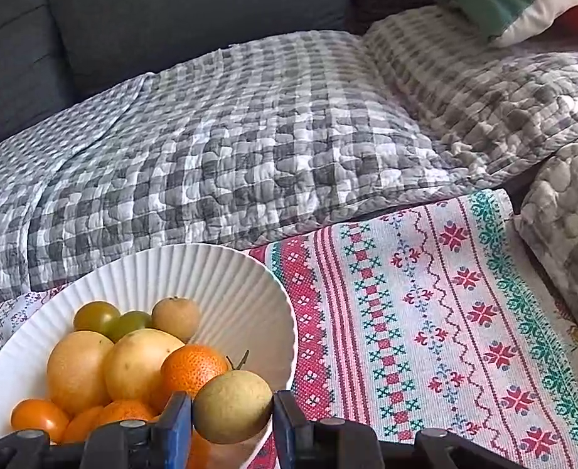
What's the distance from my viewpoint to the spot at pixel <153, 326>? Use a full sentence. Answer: From the viewpoint of this photo, the spot at pixel <153, 326> is 252 millimetres away.
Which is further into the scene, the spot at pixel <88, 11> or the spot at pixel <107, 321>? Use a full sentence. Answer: As for the spot at pixel <88, 11> and the spot at pixel <107, 321>, the farther away is the spot at pixel <88, 11>.
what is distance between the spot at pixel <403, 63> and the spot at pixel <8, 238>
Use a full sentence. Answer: The spot at pixel <403, 63> and the spot at pixel <8, 238> sit about 477 millimetres from each other.
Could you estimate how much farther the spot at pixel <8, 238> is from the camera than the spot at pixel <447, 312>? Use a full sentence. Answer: Along the optical axis, the spot at pixel <8, 238> is offset behind the spot at pixel <447, 312> by 141 millimetres.
